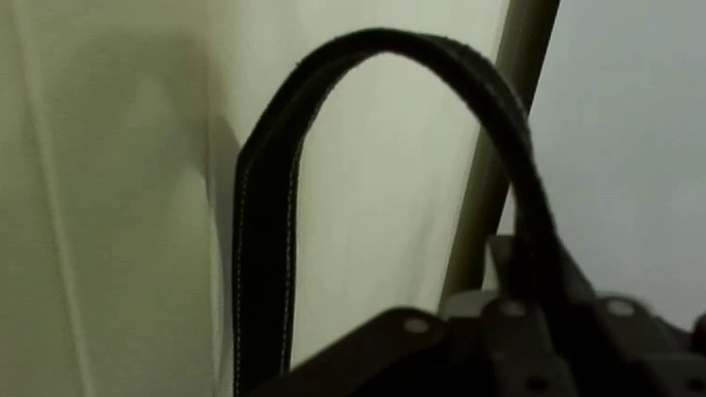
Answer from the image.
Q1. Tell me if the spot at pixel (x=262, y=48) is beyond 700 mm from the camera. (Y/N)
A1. N

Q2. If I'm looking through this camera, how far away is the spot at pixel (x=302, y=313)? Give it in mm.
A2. Approximately 474 mm

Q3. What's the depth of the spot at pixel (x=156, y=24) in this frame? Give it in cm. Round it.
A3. Approximately 24 cm

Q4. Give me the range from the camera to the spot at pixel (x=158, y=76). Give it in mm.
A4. Approximately 249 mm

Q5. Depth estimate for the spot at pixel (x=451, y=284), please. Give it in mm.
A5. Approximately 1003 mm

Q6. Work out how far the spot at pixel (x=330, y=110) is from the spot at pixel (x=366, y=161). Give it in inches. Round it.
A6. Approximately 4 in

